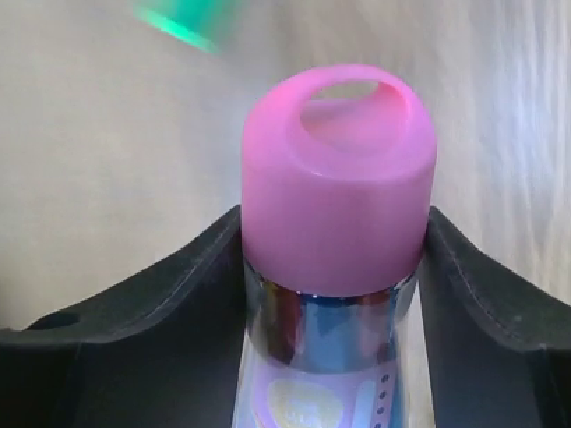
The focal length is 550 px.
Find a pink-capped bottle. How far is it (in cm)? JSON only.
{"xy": [335, 169], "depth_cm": 10.5}
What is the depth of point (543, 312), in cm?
7.7
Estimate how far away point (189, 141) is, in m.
0.27
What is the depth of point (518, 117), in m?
0.26
